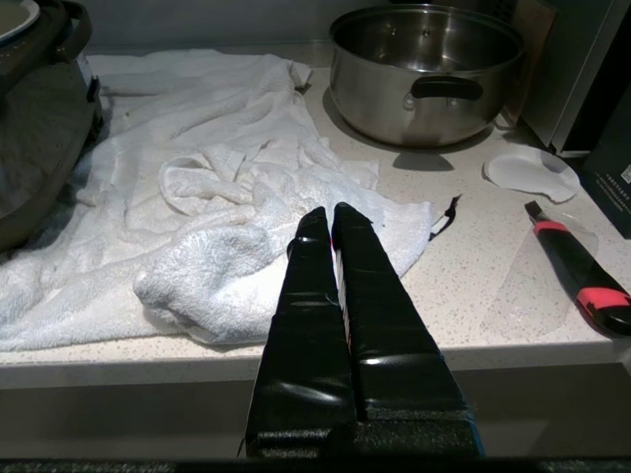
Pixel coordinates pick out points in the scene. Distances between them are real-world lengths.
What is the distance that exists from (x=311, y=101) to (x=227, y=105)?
0.441 ft

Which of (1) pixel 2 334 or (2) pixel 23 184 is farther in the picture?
(2) pixel 23 184

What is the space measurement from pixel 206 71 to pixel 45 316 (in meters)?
0.48

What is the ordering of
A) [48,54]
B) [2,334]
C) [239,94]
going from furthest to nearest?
[239,94]
[48,54]
[2,334]

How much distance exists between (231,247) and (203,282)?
0.124 feet

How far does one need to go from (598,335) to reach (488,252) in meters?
0.12

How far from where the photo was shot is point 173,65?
71.4 centimetres

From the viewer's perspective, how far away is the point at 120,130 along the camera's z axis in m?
0.59

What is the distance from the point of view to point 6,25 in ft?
1.56

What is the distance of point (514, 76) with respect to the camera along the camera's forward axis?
546mm

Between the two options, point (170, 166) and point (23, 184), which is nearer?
point (23, 184)

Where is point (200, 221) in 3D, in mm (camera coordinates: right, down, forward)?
(-112, -14, 415)

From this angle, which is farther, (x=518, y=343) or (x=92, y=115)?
(x=92, y=115)

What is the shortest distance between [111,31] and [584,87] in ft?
2.41

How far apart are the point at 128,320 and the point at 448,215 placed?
0.35 metres

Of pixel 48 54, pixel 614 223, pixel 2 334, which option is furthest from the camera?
pixel 614 223

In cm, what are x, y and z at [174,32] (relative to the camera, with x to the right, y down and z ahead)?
(-24.8, -36.0, 74.7)

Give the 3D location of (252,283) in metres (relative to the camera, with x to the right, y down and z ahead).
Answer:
(-0.053, 0.040, 0.356)

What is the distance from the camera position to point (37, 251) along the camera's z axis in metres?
0.42

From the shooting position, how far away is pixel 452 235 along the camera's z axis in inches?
18.36

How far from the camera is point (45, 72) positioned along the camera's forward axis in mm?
423

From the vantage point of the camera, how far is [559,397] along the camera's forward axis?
0.42 m

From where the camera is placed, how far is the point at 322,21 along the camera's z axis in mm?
749
